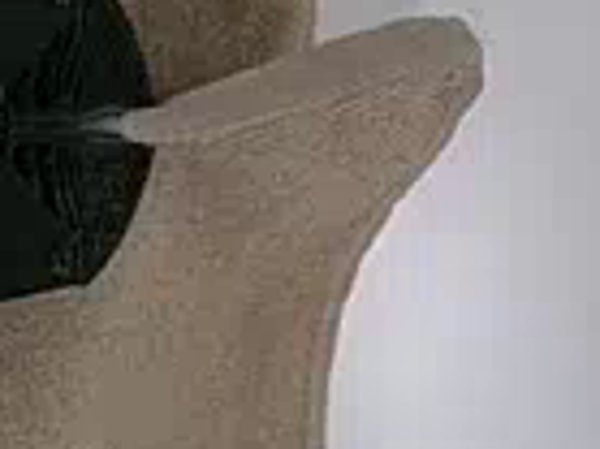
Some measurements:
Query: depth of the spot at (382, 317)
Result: Somewhere near 377 millimeters.
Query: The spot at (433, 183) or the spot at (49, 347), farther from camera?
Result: The spot at (433, 183) is further away.
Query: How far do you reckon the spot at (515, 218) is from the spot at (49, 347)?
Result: I'd say 196 millimeters.
